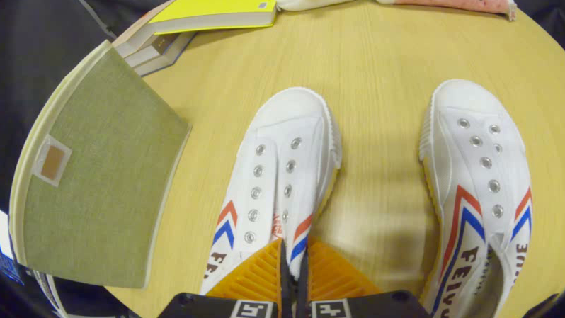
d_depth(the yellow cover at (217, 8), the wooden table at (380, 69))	0.113 m
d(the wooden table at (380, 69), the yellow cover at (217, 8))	0.350 m
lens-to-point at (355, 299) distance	0.067 m
